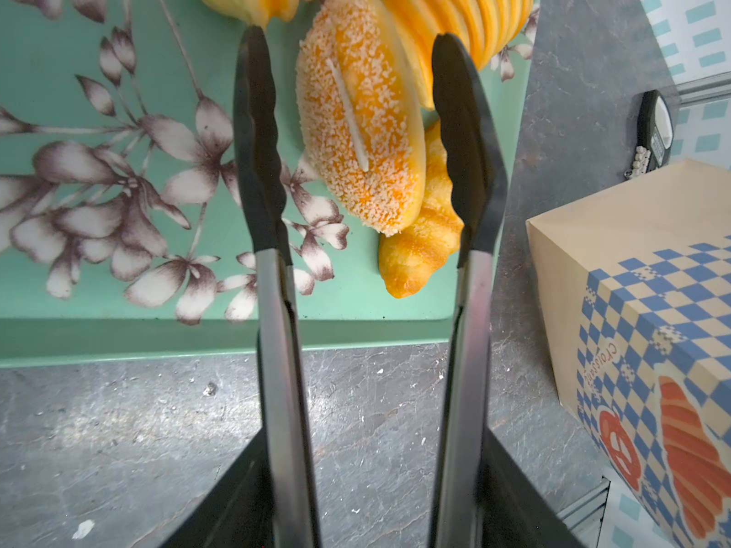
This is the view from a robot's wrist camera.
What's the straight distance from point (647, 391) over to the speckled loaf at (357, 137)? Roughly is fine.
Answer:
25 cm.
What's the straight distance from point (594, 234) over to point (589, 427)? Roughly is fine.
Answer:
21 cm.
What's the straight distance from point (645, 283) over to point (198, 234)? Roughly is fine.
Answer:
28 cm.
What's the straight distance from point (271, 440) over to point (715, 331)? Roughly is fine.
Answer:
24 cm.
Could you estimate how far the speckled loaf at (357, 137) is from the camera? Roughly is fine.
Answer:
14 cm.
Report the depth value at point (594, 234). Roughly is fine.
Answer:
25 cm.
